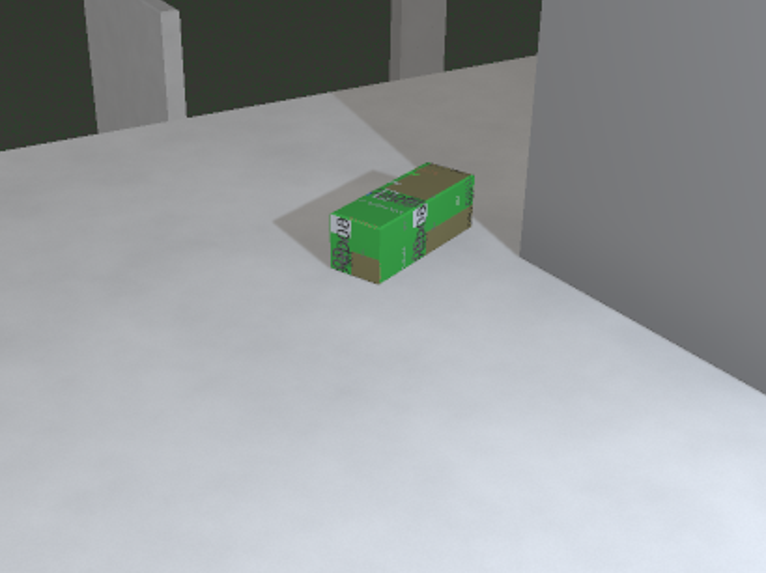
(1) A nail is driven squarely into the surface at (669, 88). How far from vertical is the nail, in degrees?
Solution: 90°.
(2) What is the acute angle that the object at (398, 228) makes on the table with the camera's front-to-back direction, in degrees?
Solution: 35°.
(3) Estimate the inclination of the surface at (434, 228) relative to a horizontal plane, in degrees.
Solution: 90°.
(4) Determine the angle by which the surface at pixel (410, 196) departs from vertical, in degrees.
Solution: 89°.
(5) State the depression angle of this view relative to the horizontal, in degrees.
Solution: 28°.
